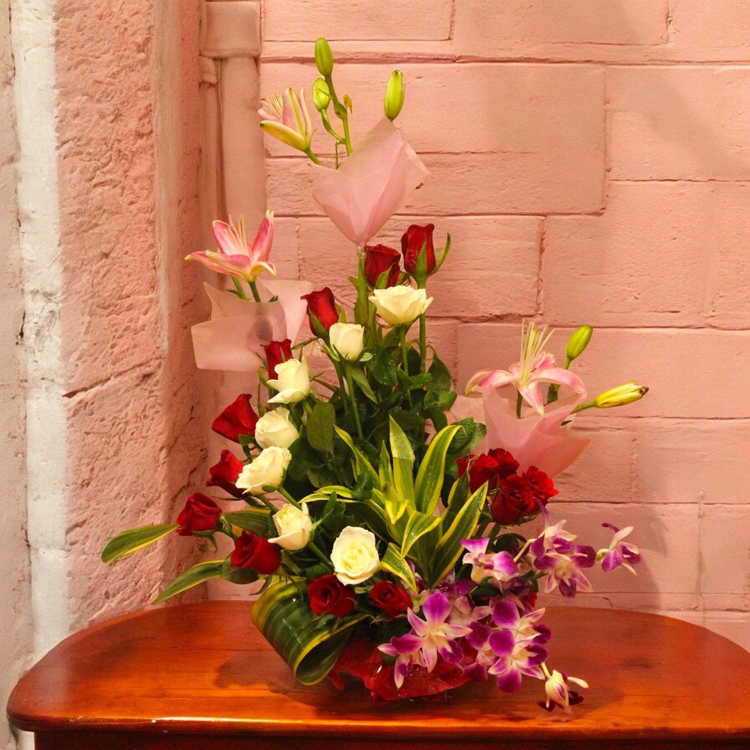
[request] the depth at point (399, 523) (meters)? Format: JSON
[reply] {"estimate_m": 1.45}
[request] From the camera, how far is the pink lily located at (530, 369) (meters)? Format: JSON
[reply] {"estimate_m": 1.57}
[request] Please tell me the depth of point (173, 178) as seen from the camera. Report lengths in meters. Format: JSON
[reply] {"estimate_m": 1.85}
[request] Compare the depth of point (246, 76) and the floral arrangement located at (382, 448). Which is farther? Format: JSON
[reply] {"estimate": "point (246, 76)"}
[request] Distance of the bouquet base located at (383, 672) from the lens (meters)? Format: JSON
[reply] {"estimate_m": 1.45}
